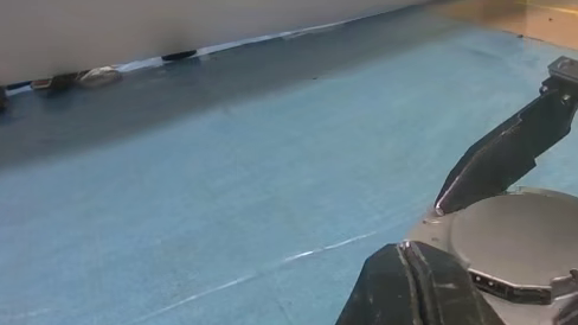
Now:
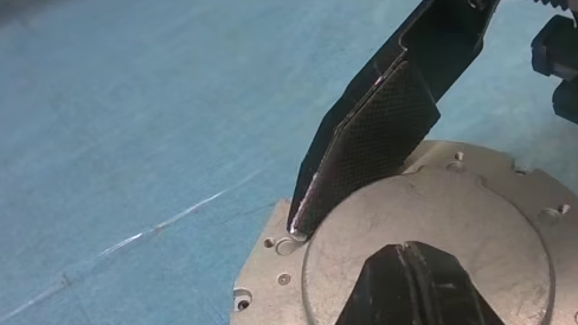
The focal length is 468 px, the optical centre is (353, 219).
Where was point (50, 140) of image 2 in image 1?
[245, 187]
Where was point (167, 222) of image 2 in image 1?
[331, 246]
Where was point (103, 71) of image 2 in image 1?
[282, 148]
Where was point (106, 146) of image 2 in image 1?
[285, 195]
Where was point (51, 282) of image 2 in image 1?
[248, 273]
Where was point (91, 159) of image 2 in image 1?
[275, 202]
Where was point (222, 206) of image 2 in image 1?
[371, 242]
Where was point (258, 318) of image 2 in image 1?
hidden
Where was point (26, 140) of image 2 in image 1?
[228, 185]
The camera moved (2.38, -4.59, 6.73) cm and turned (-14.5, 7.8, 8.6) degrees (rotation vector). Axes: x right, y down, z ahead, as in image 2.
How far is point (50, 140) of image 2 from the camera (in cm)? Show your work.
Match in image 1: (245, 187)
Lens distortion: too large to triangulate
Depth by eye: about 22.3 cm
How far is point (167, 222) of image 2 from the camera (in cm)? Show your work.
Match in image 1: (331, 246)
Lens distortion: small
Without the rotation = (331, 246) rotated by (14.5, -7.8, -8.6) degrees = (261, 134)
Parallax in x = 261 - 167 = 94 px
Pixels from centre = 261 - 353 = -92 px
Depth = (focal length * move right - pixels from centre * move ahead) / parallax = (468 * 2.38 - (-92) * 6.73) / 94 = (1113.84 - (-619.16)) / 94 = 1733 / 94 = 18.4 cm
